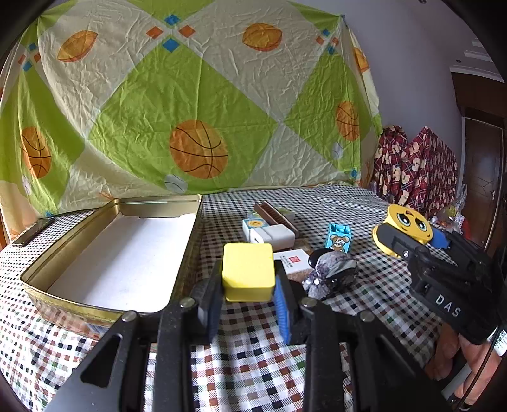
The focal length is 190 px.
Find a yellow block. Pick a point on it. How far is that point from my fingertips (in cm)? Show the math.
Where the fingertips would meet: pixel (247, 267), depth ~ 13.1 cm
Yellow block: pixel (249, 265), depth ~ 10.5 cm
Ahead = object depth - fingertip depth = 10.5 - 13.1 = -2.6 cm
Right of the fingertips ~ 0.1 cm
Down from the fingertips ~ -0.8 cm
Straight-line distance = sqrt(ahead**2 + right**2 + down**2) = sqrt((-2.6)**2 + 0.1**2 + (-0.8)**2) = 2.7 cm
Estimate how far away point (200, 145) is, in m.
0.462
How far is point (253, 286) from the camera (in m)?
0.097
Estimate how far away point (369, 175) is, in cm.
75.4
